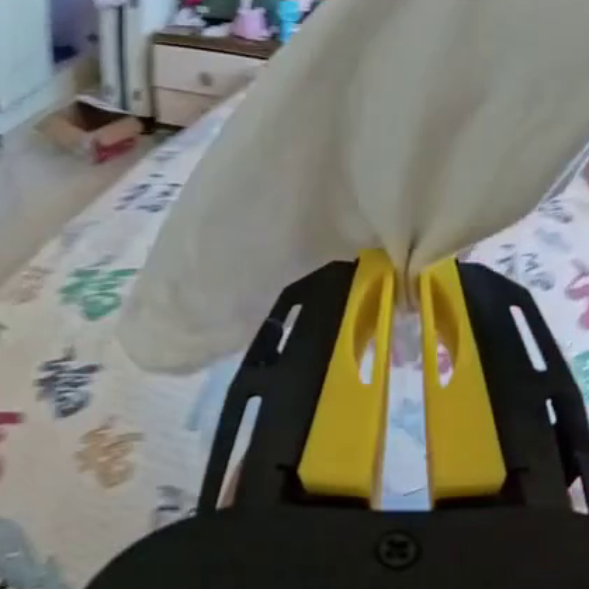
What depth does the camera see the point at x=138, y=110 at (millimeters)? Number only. 1521
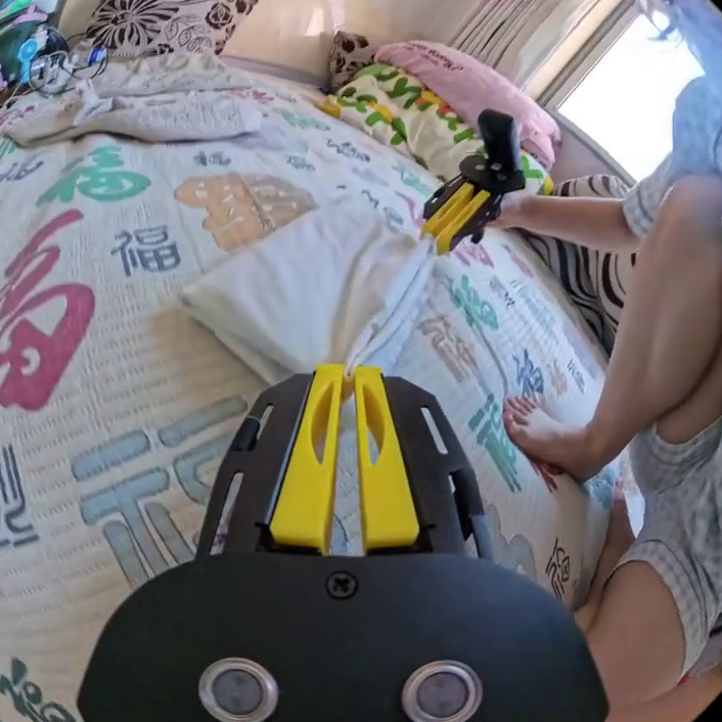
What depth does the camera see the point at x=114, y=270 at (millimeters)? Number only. 169
